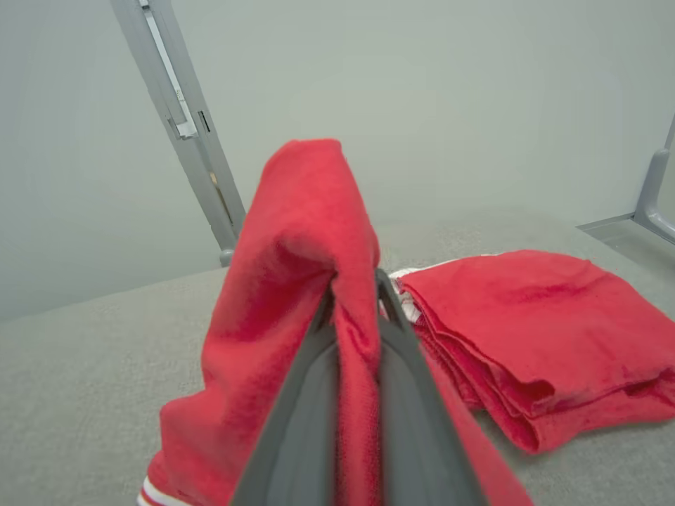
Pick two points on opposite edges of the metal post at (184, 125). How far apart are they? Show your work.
True span ≈ 8.1 cm
Edge pixels: (167, 133), (211, 115)
Span in the image = √((211 - 167)² + (133 - 115)²) = 48 px
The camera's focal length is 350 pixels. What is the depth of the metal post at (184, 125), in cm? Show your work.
Distance from the camera = focal length × true span / span in the image = 350 × 8.1 / 48 = 59.1 cm
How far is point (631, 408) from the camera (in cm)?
18.3
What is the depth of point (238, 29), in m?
0.537
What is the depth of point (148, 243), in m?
0.692
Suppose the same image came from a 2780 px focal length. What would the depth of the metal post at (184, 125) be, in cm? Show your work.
Distance from the camera = focal length × true span / span in the image = 2780 × 8.1 / 48 = 469.1 cm
